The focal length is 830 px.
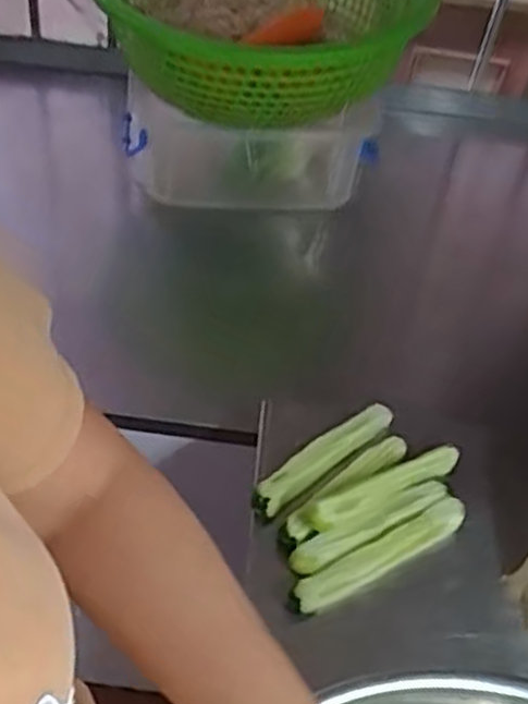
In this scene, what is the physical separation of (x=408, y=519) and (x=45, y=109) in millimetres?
1009

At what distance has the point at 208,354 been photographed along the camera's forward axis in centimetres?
125.8

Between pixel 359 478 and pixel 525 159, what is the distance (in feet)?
2.76

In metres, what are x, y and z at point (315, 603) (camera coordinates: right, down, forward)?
(0.042, 0.204, 0.663)

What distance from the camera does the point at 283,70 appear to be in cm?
92.2

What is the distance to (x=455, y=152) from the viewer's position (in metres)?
1.44

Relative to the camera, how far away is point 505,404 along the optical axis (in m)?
1.04

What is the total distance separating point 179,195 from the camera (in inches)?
44.09

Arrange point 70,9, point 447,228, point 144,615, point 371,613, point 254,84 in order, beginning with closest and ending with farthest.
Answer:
point 144,615 < point 371,613 < point 254,84 < point 447,228 < point 70,9

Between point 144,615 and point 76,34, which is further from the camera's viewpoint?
point 76,34

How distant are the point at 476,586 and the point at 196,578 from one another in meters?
0.40

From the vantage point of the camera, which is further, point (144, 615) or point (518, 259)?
point (518, 259)

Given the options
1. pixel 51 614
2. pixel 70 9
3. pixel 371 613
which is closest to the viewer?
pixel 51 614

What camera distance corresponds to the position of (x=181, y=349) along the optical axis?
129.4 centimetres

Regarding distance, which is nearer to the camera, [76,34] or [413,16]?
[413,16]

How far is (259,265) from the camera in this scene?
3.813ft

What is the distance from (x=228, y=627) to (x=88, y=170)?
3.833 ft

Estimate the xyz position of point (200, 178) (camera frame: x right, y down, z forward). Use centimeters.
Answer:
(-8.3, -22.2, 109.8)

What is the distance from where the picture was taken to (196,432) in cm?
88.0

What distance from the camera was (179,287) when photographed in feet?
4.24

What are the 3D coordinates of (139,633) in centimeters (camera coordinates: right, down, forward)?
(-5.8, 13.2, 37.4)

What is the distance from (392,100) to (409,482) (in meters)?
0.77

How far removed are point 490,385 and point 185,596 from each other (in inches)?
29.65
